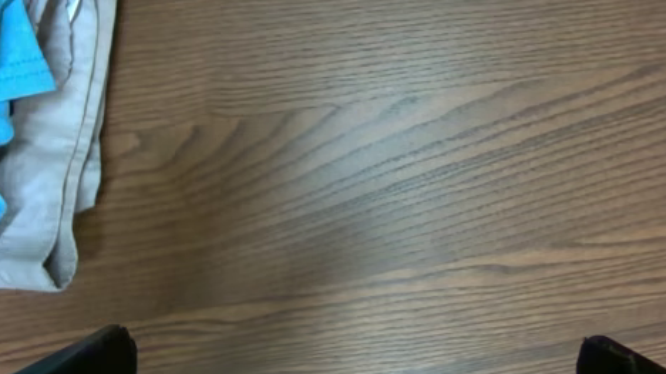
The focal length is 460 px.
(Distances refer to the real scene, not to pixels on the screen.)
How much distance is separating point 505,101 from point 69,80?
0.276m

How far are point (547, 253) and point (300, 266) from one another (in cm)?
17.8

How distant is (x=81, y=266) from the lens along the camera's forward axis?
31.2 centimetres

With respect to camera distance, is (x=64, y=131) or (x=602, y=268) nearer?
(x=64, y=131)

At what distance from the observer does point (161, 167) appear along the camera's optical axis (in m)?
0.312

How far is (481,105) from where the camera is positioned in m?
0.321

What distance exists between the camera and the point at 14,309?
31.1 centimetres

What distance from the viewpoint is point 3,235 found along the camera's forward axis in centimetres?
24.2

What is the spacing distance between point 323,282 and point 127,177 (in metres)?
0.148

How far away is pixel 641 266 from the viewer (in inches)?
13.06

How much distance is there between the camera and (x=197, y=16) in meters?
0.310

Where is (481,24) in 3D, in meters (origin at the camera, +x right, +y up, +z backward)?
(0.105, 0.114, -0.319)

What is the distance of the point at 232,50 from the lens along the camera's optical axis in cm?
31.2

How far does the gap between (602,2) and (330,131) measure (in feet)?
0.719

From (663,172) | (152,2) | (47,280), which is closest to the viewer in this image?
(47,280)

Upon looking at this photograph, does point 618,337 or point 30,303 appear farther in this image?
point 618,337

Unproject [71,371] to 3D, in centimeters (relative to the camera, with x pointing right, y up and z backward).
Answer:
(-4.3, -3.0, -7.7)

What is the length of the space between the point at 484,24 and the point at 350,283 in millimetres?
204

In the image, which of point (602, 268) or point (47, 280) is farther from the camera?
point (602, 268)

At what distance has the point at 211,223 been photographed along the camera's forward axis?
31.5 cm

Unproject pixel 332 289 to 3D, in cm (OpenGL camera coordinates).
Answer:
(0.0, -7.1, -32.1)

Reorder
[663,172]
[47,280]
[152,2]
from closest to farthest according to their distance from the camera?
[47,280] → [152,2] → [663,172]

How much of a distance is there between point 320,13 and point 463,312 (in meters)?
0.231
